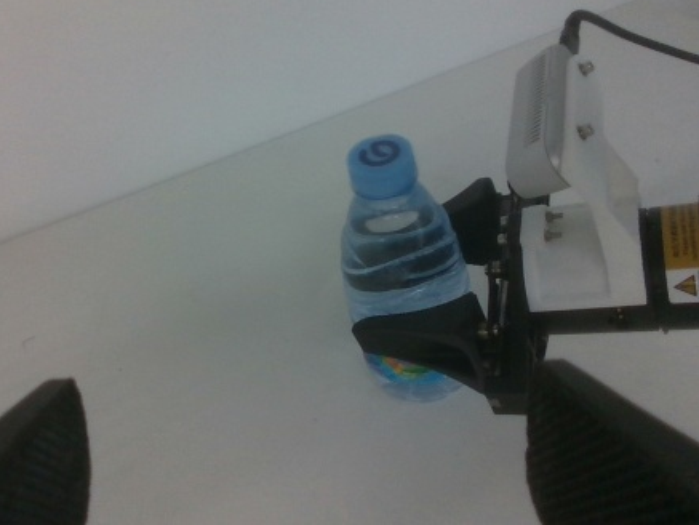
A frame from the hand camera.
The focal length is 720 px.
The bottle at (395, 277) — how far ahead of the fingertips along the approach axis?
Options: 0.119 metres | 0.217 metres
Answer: 0.217 metres
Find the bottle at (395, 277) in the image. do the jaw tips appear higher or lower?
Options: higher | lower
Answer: lower
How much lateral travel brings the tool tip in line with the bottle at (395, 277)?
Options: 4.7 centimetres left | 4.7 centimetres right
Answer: 4.7 centimetres right
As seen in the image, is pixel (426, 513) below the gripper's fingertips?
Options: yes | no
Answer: yes
